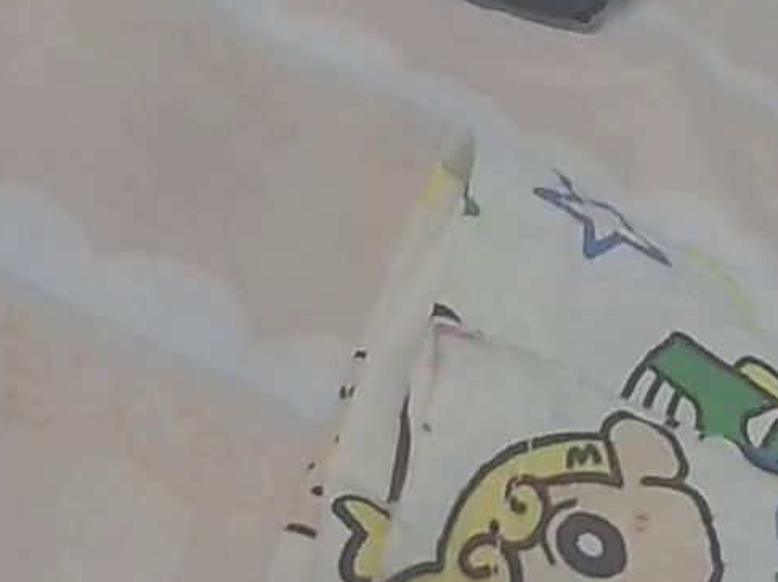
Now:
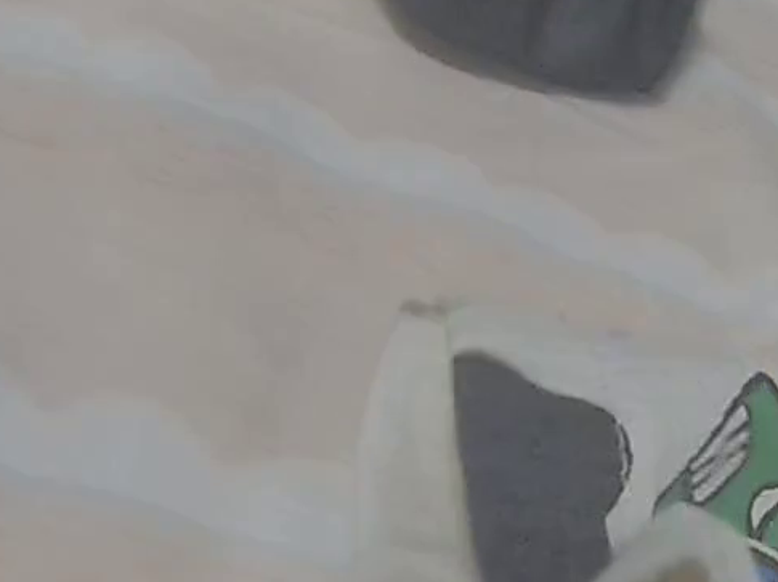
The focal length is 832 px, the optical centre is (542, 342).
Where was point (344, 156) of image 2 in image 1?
[274, 22]
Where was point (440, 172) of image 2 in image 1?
[363, 50]
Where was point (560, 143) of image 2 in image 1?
[487, 47]
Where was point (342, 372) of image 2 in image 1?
[231, 197]
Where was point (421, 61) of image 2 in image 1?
out of view
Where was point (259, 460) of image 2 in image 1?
[136, 256]
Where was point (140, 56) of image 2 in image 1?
out of view
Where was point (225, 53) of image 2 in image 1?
out of view
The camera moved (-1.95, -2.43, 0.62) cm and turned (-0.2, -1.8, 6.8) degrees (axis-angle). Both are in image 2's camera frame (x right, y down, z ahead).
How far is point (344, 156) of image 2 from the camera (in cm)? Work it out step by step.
Match in image 1: (274, 22)
Lens distortion: too large to triangulate
Estimated depth ≈ 15.9 cm
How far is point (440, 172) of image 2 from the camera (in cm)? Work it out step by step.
Match in image 1: (363, 50)
Lens distortion: too large to triangulate
Estimated depth ≈ 16.6 cm
